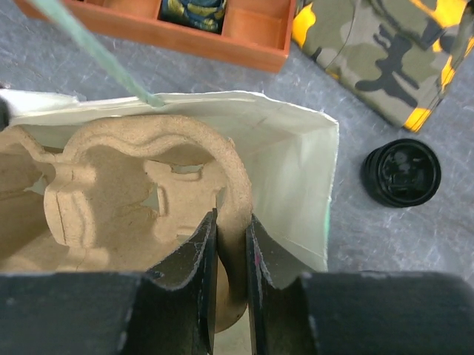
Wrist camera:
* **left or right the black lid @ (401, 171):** right
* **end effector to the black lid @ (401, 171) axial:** 0.178 metres
